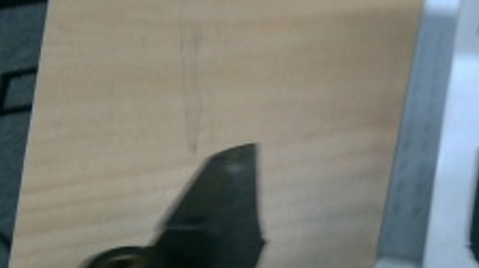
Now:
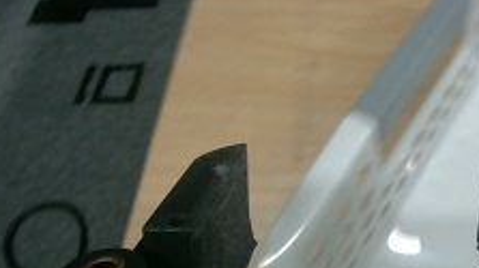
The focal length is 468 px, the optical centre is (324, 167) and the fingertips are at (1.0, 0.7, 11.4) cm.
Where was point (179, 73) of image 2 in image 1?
[45, 73]
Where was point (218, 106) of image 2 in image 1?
[95, 103]
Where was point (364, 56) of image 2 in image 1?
[251, 23]
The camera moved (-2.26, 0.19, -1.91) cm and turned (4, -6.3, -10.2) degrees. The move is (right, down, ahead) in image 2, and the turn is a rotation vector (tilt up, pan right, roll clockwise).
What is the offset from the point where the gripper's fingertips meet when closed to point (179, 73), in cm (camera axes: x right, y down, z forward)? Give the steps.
Same point in image 1: (45, 73)
Lens distortion: small
Corrected for the turn = (45, 73) rotated by (-4, 6.3, 10.2) degrees = (130, 70)
Shift in x = 130 − 179 = -49 px
Pixels from centre = 130 − 324 = -194 px
Depth = (focal length × move right − pixels from centre × move ahead) / shift = (468 × (-2.26) − (-194) × (-1.91)) / (-49) = (-1057.68 − 370.54) / (-49) = -1428.22 / (-49) = 29.1 cm
Right of the camera = (x − centre x) × depth / focal length = (179 − 324) × 29.1 / 468 = -9.0 cm
Down from the camera = (y − centre y) × depth / focal length = (73 − 167) × 29.1 / 468 = -5.8 cm
From the fingertips = (right, down, depth) − fingertips = (-9.0, -5.8, 29.1) − (1.0, 0.7, 11.4) = (-10.0, -6.5, 17.7) cm
Between the fingers? no
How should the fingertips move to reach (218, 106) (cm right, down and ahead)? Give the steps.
Same point in image 1: (95, 103)
Lens distortion: small
Corrected for the turn = (95, 103) rotated by (-4, 6.3, 10.2) degrees = (168, 105)
Shift in x = 168 − 218 = -50 px
Pixels from centre = 168 − 324 = -156 px
Depth = (focal length × move right − pixels from centre × move ahead) / shift = (468 × (-2.26) − (-156) × (-1.91)) / (-50) = (-1057.68 − 297.96) / (-50) = -1355.64 / (-50) = 27.1 cm
Right of the camera = (x − centre x) × depth / focal length = (218 − 324) × 27.1 / 468 = -6.1 cm
Down from the camera = (y − centre y) × depth / focal length = (106 − 167) × 27.1 / 468 = -3.5 cm
From the fingertips = (right, down, depth) − fingertips = (-6.1, -3.5, 27.1) − (1.0, 0.7, 11.4) = (-7.1, -4.2, 15.7) cm
Between the fingers? no
